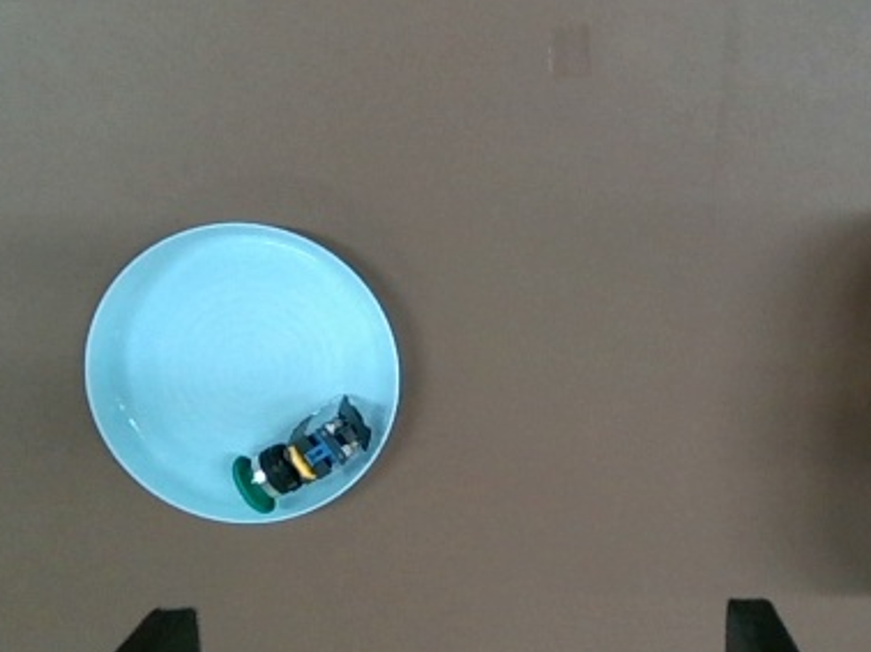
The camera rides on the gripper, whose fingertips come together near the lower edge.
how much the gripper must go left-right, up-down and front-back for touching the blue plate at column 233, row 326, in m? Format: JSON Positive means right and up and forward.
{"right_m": -0.167, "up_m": 0.004, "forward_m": 0.376}
